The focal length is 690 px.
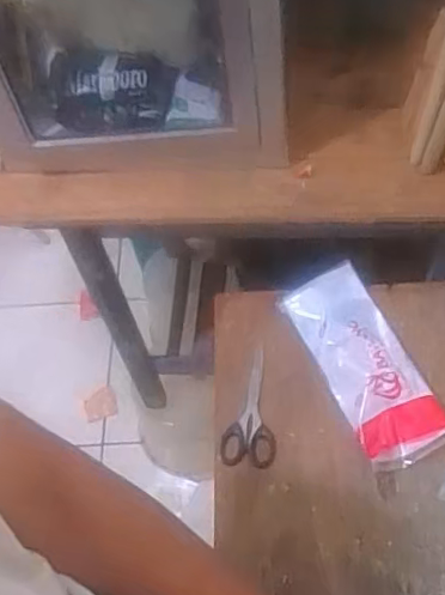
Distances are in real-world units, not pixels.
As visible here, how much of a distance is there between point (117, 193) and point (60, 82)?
0.471ft

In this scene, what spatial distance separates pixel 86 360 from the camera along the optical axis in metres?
1.762

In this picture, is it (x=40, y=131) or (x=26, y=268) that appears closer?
(x=40, y=131)

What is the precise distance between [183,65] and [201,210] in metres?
0.178

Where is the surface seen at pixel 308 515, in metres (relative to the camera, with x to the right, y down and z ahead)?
(0.091, 0.229, 0.708)

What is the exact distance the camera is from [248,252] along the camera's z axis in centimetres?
129.9

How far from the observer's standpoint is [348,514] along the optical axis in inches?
27.62

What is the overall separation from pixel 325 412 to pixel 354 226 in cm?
24.2

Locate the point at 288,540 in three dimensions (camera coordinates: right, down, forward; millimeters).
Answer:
(70, 251, 697)

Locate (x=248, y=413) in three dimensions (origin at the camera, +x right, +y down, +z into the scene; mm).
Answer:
(31, 132, 774)

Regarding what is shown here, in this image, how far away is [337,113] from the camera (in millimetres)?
932

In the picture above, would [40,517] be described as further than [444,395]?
No

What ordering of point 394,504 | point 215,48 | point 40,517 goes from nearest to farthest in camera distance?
point 40,517, point 394,504, point 215,48

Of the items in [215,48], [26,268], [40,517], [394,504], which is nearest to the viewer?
[40,517]

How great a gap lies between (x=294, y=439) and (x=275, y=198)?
11.54 inches

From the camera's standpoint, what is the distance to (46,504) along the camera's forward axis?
0.419 metres

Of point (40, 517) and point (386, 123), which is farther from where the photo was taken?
point (386, 123)

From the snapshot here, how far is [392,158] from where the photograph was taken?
847mm

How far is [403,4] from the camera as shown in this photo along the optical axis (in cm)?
105.8

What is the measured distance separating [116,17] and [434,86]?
379 millimetres

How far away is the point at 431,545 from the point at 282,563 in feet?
0.498

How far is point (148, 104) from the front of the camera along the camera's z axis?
0.846 metres

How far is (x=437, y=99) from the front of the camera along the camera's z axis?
78.5cm
